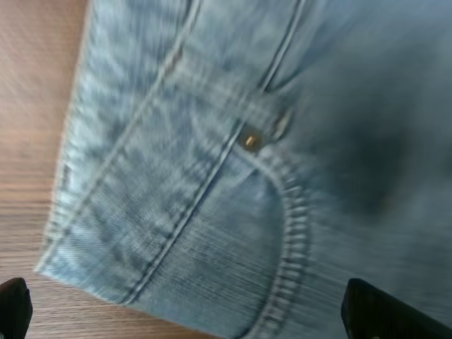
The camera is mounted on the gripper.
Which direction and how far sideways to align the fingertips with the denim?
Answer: Right by 0.5 inches
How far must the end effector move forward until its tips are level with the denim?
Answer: 2.4 inches
